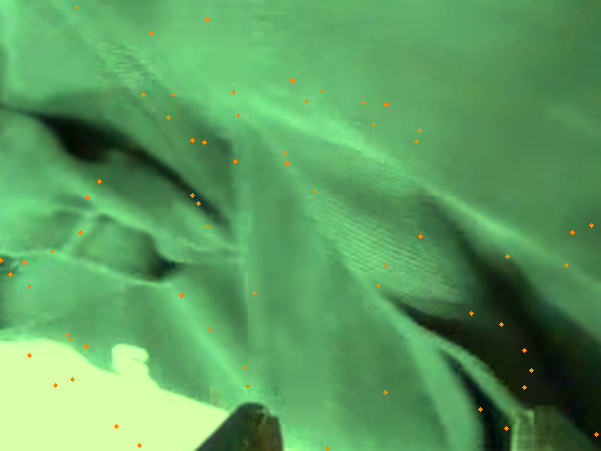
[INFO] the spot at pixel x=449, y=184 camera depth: 15.8cm.
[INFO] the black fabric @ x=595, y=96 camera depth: 13.6cm.
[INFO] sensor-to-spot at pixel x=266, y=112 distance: 17.9cm.
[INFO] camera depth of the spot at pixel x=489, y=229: 15.8cm.
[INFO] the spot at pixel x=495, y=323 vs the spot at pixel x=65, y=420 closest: The spot at pixel x=495, y=323.
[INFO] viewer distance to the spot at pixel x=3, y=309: 25.7cm.
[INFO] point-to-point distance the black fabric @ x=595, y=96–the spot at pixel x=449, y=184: 3.5cm.
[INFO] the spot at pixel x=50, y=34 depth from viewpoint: 20.8cm.
